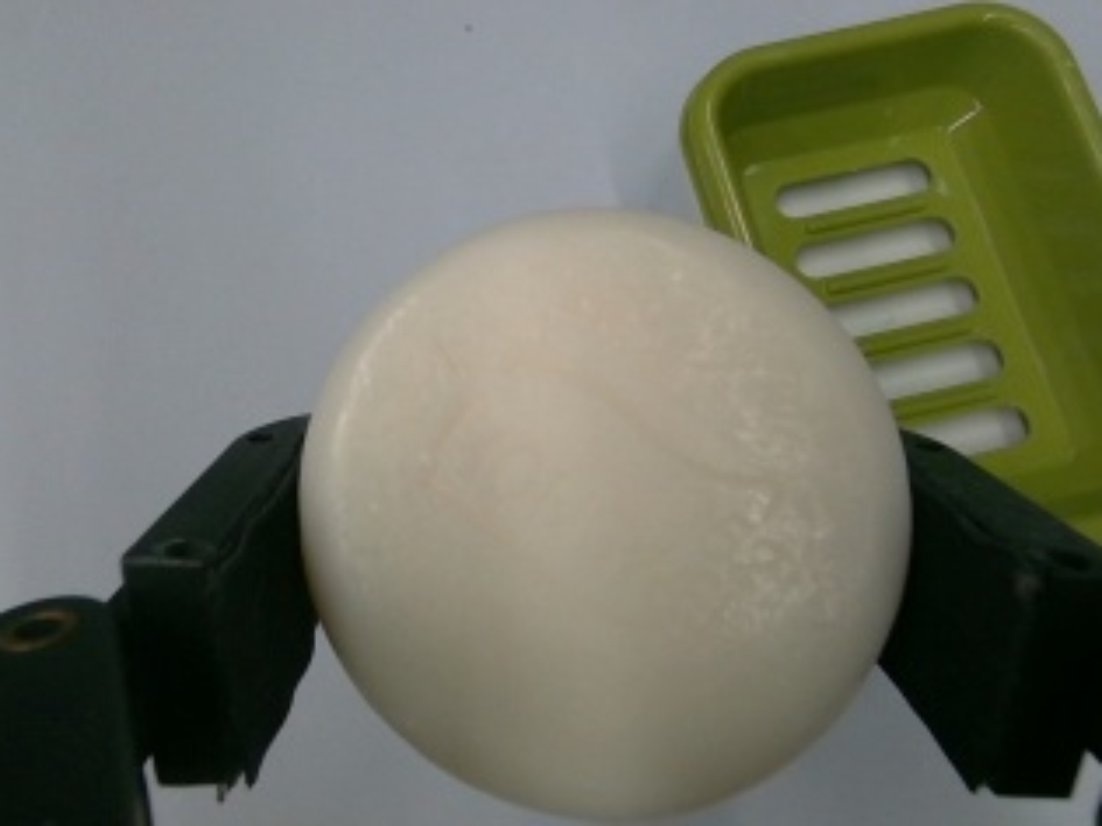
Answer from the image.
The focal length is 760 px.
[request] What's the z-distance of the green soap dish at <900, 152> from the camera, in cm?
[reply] 20.0cm.
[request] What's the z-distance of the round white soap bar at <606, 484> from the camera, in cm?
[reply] 7.1cm.
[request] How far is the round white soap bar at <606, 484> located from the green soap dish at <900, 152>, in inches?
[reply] 6.9in.
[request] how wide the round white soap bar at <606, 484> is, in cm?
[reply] 5.9cm.
